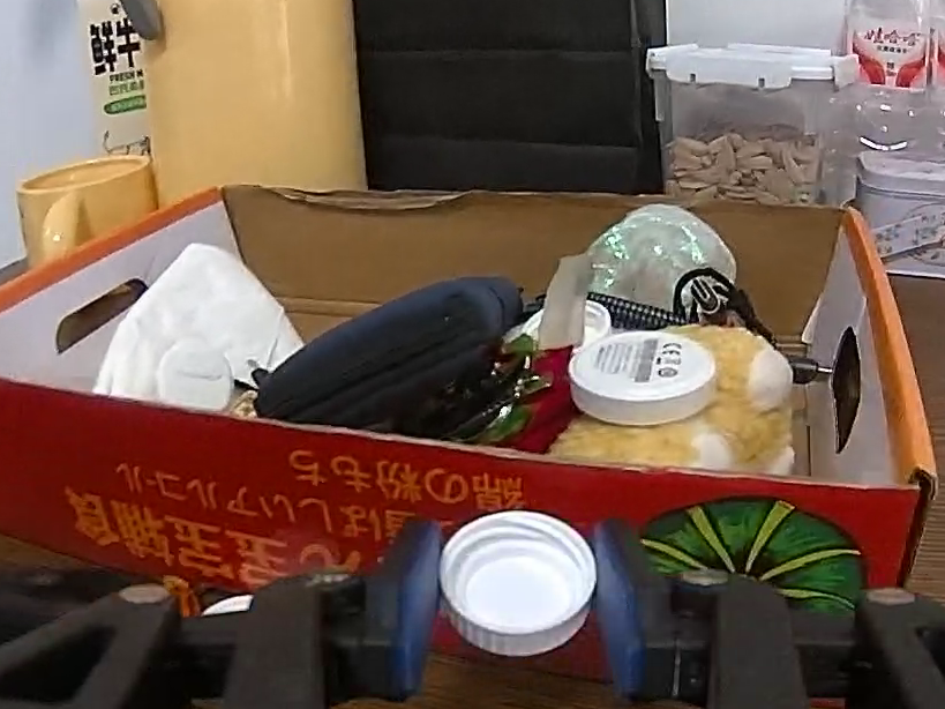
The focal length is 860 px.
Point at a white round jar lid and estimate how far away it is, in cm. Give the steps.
Location: (634, 375)
Endpoints: (570, 378), (715, 378)
Size in the image = 715 - 570 = 145 px
Physical size ≈ 3.9 cm
Depth = focal length * physical size / size in the image = 860 * 3.9 / 145 = 23.1 cm
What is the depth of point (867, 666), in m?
0.080
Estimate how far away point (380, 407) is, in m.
0.227
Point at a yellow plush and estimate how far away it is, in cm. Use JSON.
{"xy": [743, 432], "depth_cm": 24.2}
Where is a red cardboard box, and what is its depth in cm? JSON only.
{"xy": [127, 484], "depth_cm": 22.6}
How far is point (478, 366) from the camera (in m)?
0.236
